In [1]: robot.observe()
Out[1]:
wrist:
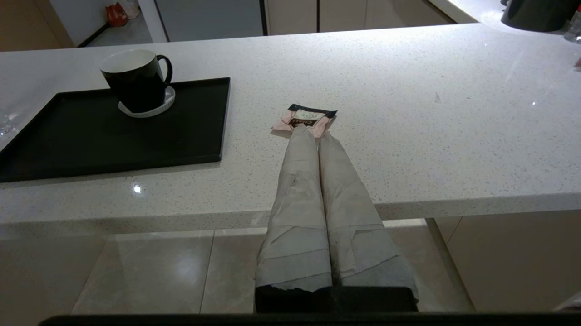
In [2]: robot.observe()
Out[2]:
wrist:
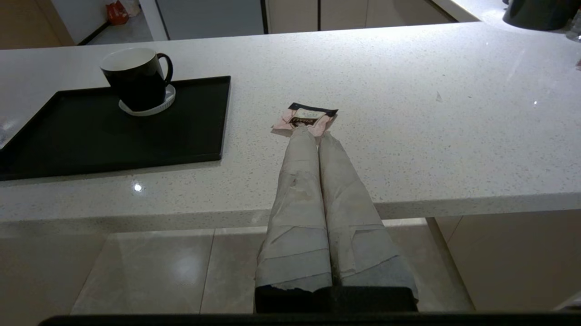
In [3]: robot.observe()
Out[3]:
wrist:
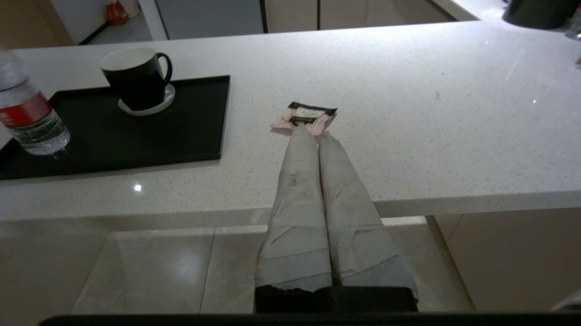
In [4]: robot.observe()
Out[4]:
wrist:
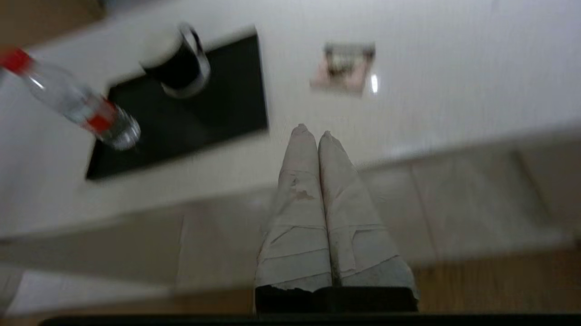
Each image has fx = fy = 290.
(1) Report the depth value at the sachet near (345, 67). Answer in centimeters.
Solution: 46 centimeters
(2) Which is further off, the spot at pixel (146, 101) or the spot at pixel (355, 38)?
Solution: The spot at pixel (146, 101)
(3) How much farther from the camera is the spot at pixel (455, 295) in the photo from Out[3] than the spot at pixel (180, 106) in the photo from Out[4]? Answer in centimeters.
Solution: 51 centimeters
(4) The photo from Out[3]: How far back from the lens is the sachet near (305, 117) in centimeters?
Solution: 49 centimeters
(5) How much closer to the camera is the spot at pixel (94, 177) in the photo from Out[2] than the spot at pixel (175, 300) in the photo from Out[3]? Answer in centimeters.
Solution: 70 centimeters
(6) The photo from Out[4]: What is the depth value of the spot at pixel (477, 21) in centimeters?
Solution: 43 centimeters
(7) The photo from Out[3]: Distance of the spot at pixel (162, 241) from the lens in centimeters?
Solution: 131 centimeters
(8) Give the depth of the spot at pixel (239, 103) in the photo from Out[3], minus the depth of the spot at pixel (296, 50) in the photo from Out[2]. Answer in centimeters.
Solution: -14 centimeters
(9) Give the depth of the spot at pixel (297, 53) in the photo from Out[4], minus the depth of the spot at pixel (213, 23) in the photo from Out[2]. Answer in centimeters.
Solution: -122 centimeters
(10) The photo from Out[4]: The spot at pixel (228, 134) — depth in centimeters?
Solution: 48 centimeters
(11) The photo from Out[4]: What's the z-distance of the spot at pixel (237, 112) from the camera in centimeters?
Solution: 50 centimeters
